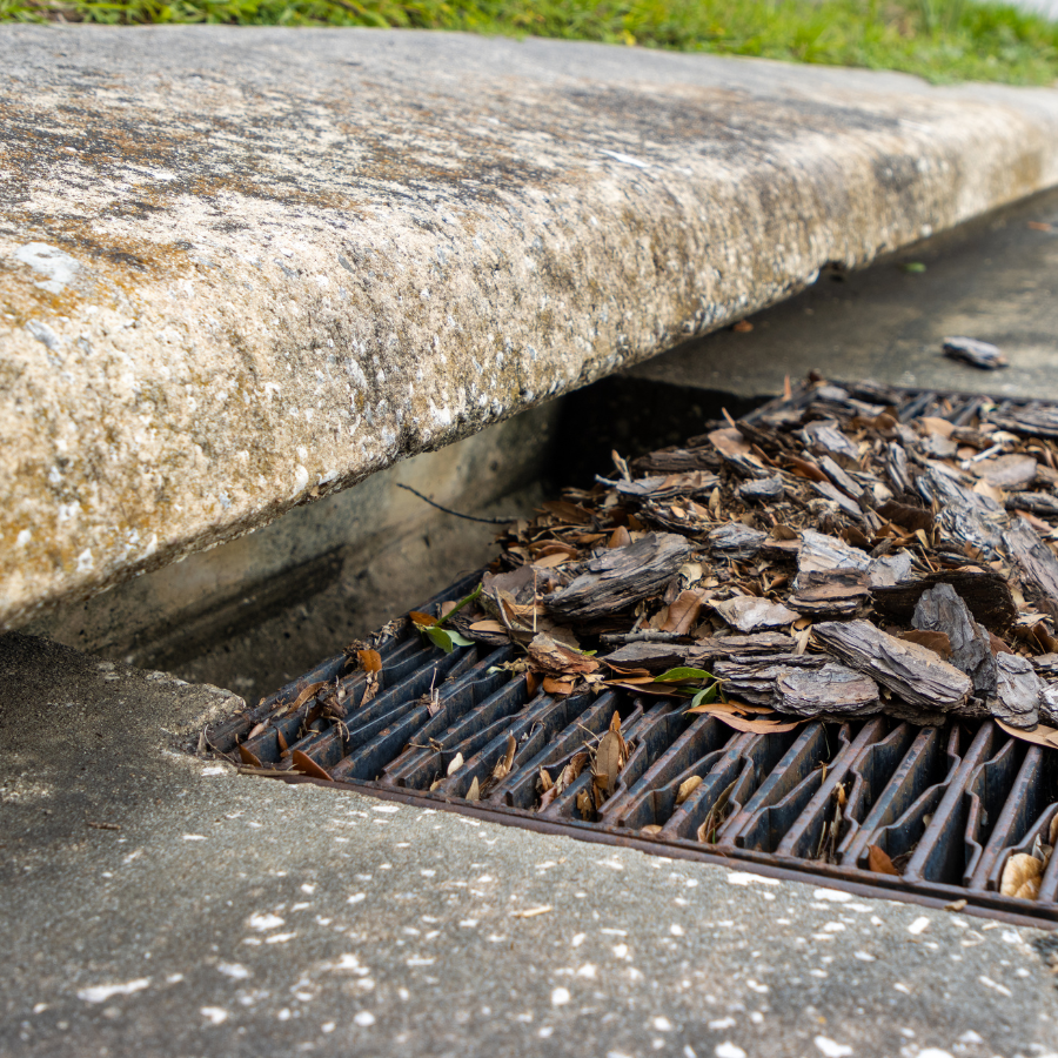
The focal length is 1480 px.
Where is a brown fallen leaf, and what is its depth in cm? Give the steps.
Position in the image: (745, 721)
Opposite edges: (688, 709), (799, 725)
Size in the image = √((799 − 688)² + (725 − 709)²) = 112 px
Actual size ≈ 5.8 cm
Depth = focal length × actual size ÷ size in the image = 1480 × 5.8 ÷ 112 = 76.6 cm
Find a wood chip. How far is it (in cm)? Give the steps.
Position in the image: (896, 663)
Opposite edges: (816, 625), (968, 697)
Size in the image = √((968 − 816)² + (697 − 625)²) = 168 px
Actual size ≈ 8.7 cm
Depth = focal length × actual size ÷ size in the image = 1480 × 8.7 ÷ 168 = 76.6 cm
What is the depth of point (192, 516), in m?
0.644
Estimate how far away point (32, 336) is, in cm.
59.6
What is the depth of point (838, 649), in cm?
78.4
